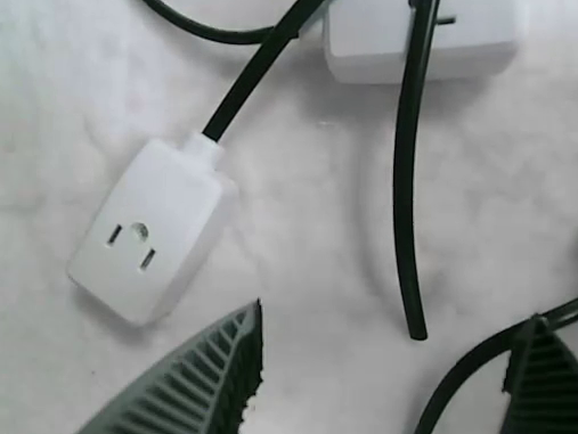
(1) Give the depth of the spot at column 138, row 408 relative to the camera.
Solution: 0.088 m
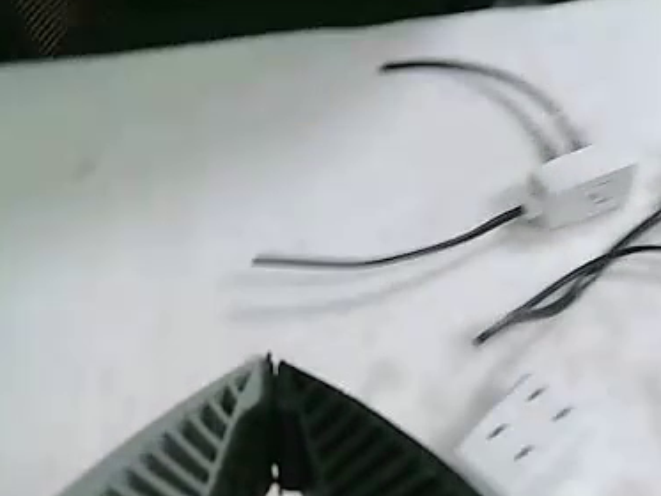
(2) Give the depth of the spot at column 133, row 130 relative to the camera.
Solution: 0.389 m
